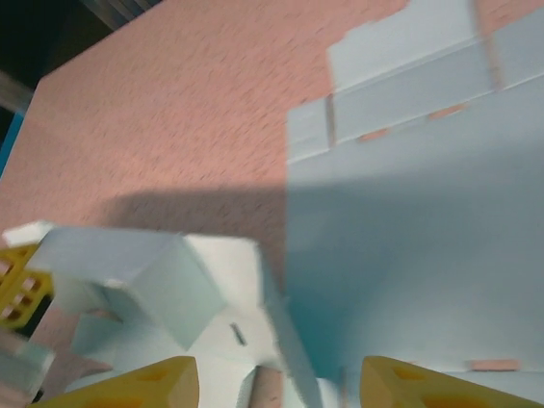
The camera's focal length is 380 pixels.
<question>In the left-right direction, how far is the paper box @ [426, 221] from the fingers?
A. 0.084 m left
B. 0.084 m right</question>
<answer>B.</answer>
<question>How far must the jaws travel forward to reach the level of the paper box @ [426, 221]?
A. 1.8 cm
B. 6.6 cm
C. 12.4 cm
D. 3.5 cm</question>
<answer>C.</answer>
